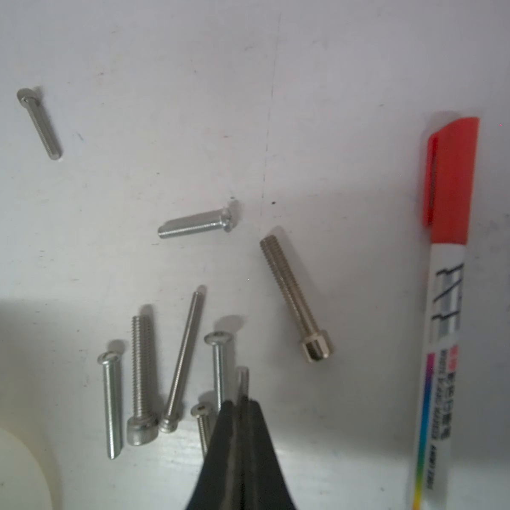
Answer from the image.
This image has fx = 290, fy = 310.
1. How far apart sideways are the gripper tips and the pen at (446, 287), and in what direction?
About 74 mm right.
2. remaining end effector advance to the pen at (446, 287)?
22 mm ahead.
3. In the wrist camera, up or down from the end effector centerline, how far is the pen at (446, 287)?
About 34 mm up.
